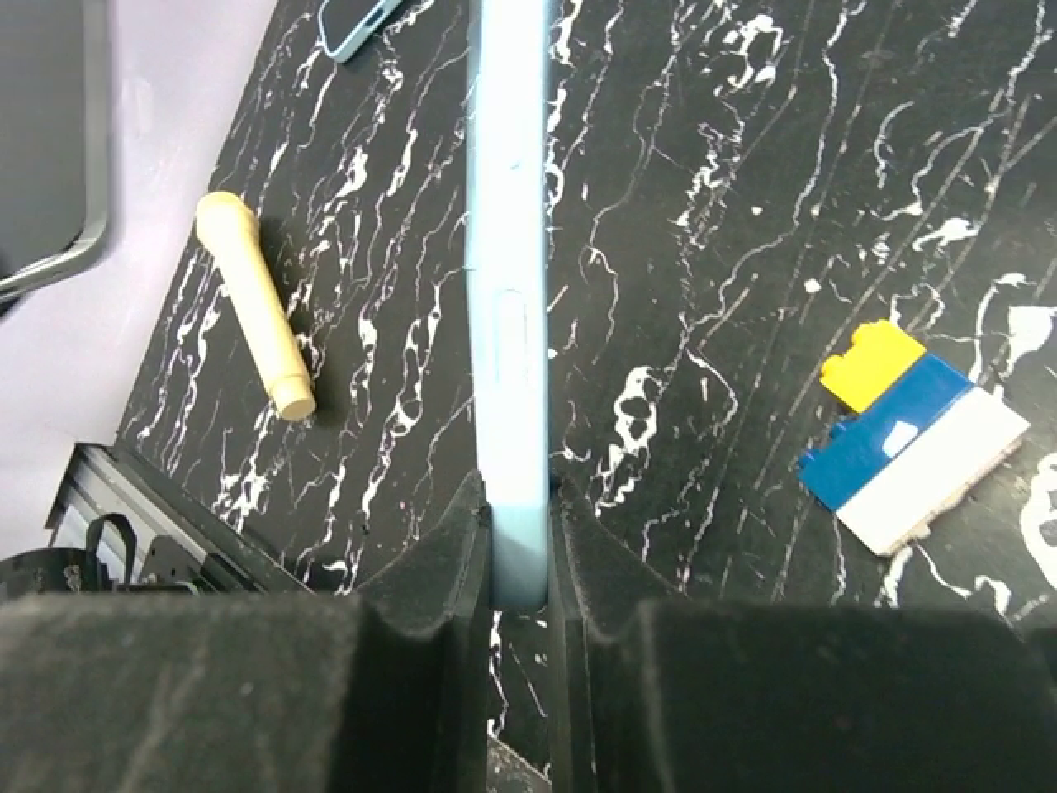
### How much jaw opening does the toy brick block seen at column 856, row 375 require? Tell me briefly.
The estimated width of the toy brick block seen at column 856, row 375 is 1.9cm.

### Please, the length of the toy brick block seen at column 856, row 375? Tell me briefly.
Taking its longest dimension, the toy brick block seen at column 856, row 375 measures about 3.2cm.

### Along the viewing direction, how far away is the toy brick block seen at column 856, row 375? Tell me briefly.
The toy brick block seen at column 856, row 375 lies at roughly 23.7cm from the camera.

